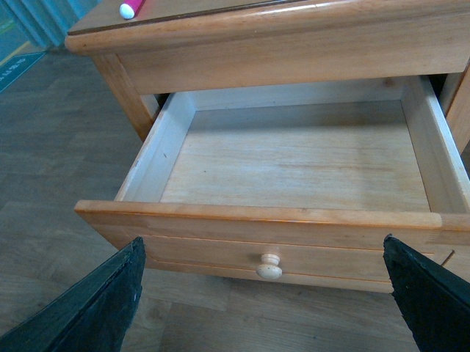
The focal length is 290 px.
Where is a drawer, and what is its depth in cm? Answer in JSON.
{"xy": [302, 172], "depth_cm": 38.8}
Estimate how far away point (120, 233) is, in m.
0.31
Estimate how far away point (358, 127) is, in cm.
41.6
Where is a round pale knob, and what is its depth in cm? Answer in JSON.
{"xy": [268, 269], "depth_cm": 27.5}
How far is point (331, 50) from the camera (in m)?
0.29
